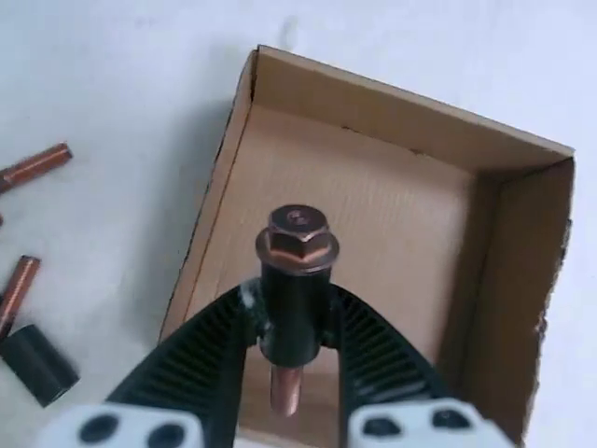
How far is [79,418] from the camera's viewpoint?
0.242 ft

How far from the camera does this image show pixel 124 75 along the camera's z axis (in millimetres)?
214

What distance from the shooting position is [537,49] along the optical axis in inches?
9.91

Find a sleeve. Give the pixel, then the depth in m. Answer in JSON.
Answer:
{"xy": [37, 365], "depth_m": 0.184}

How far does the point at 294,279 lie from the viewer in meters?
0.10

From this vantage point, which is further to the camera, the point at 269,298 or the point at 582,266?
the point at 582,266

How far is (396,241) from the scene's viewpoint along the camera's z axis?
21.9 centimetres

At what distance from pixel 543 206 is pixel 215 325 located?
16.4cm

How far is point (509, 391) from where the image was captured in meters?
0.18

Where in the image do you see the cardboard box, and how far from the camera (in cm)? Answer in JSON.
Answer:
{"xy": [392, 196], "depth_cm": 22.1}

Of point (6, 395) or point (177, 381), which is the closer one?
point (177, 381)

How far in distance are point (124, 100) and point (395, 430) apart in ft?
0.66

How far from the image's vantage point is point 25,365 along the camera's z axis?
0.593 ft

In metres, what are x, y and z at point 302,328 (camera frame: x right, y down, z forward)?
(-0.001, 0.028, 0.114)

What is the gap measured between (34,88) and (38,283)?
96 millimetres

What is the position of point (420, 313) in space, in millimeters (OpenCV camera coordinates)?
(58, 46, 217)

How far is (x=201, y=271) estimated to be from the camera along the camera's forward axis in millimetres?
203

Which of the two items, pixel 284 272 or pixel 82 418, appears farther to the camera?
pixel 284 272

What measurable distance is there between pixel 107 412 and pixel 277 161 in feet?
0.51
